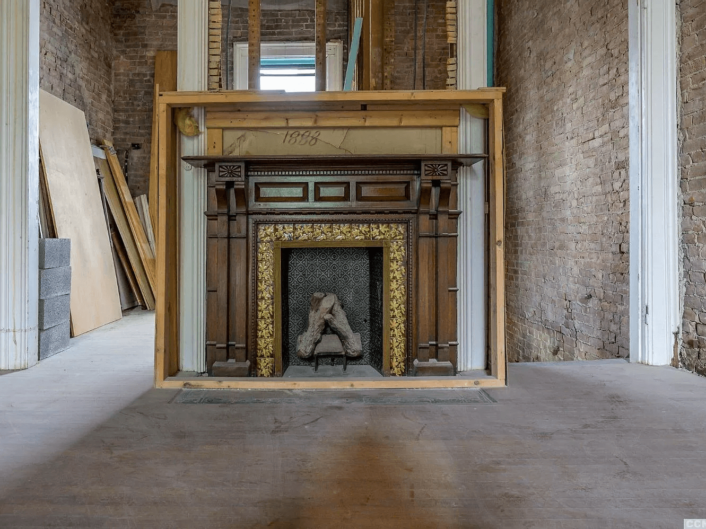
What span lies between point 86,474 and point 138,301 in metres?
5.63

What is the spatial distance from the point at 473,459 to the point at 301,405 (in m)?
1.05

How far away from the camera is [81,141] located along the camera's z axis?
21.2 feet

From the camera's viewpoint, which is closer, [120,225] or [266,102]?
[266,102]

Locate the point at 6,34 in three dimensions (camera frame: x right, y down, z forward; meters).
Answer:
(-2.46, -1.63, 3.65)

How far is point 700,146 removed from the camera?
3.52m

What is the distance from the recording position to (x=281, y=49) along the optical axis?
803 cm

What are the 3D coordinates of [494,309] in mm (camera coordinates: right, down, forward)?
(898, 285, 3316)

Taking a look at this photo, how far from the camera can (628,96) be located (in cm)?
414

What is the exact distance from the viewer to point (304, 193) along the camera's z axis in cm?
348

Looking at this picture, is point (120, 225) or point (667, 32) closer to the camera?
point (667, 32)

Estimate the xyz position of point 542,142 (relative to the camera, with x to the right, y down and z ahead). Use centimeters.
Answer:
(208, -134, 571)

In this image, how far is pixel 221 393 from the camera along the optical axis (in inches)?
121

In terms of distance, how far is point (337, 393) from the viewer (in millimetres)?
3071

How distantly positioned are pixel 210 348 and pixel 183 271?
56 cm

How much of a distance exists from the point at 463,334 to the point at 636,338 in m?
1.41

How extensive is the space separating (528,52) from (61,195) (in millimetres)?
5529

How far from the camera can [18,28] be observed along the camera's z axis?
12.1ft

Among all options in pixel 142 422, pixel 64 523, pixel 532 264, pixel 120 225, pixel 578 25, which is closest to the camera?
pixel 64 523

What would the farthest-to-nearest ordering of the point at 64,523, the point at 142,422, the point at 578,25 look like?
the point at 578,25 → the point at 142,422 → the point at 64,523

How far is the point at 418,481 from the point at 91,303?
4872 mm

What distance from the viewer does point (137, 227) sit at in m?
7.26
